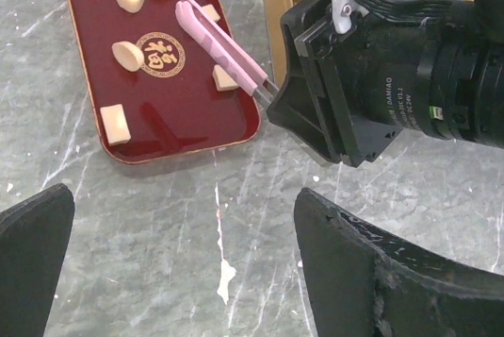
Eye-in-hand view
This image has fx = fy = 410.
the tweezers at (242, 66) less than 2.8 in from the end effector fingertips No.
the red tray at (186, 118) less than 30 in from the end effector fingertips Yes.
